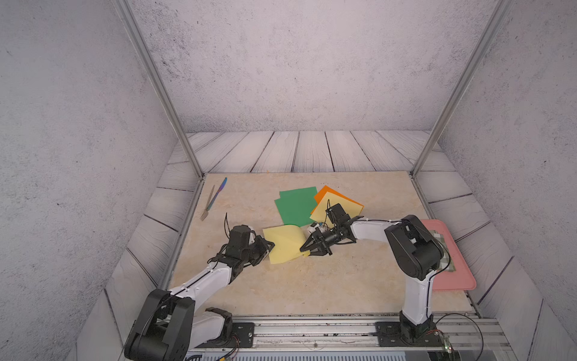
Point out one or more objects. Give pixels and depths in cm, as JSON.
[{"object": "blue purple pen", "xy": [224, 182], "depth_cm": 121.2}, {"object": "orange paper sheet", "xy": [318, 197], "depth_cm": 114.2}, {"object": "black cable right base", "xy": [439, 318], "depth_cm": 75.4}]
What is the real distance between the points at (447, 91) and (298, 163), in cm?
72.7
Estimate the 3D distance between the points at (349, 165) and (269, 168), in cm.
44.1
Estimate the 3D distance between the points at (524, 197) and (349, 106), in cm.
66.8
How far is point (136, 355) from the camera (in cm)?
40.7
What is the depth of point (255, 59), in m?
0.85
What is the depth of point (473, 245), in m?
0.88
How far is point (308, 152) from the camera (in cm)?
118.1
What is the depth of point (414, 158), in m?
1.20
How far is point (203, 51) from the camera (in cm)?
82.4
